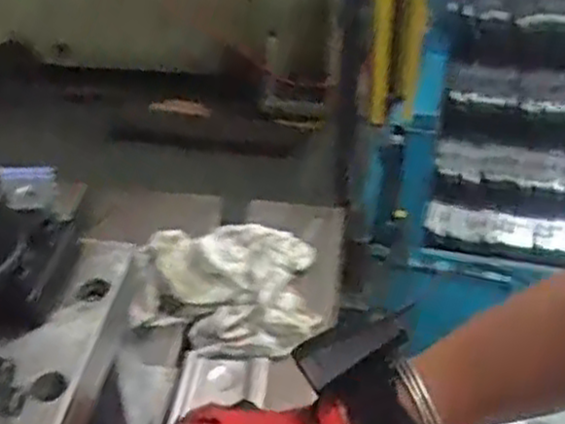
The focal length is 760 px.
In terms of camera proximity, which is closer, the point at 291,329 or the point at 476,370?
the point at 476,370

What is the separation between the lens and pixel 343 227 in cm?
89.6

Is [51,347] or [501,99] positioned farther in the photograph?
[501,99]

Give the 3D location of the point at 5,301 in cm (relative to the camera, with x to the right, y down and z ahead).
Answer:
(-16.8, 5.5, 45.6)

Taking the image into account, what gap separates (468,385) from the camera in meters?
0.442

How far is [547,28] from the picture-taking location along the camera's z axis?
984mm

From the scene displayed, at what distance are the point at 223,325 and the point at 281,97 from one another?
2161mm

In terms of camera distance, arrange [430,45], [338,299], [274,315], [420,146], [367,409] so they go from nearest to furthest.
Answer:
[367,409]
[274,315]
[338,299]
[430,45]
[420,146]

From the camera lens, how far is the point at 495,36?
101.3cm

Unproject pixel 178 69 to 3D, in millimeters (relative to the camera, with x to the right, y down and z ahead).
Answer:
(-399, -546, 2905)

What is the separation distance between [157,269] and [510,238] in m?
0.672

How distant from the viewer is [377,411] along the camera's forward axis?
1.612ft

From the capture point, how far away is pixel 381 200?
3.998 feet

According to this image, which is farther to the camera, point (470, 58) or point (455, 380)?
point (470, 58)

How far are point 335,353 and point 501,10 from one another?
0.638 m

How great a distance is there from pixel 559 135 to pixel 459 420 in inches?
28.04

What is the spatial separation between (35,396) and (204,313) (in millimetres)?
338

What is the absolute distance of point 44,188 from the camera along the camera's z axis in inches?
32.88

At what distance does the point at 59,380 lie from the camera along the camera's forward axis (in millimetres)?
435

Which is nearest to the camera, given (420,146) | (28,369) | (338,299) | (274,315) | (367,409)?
(28,369)

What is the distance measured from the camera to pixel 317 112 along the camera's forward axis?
280.9 centimetres

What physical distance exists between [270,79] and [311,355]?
89.09 inches

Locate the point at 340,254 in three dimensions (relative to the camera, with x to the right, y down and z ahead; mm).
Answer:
(68, 50, 898)
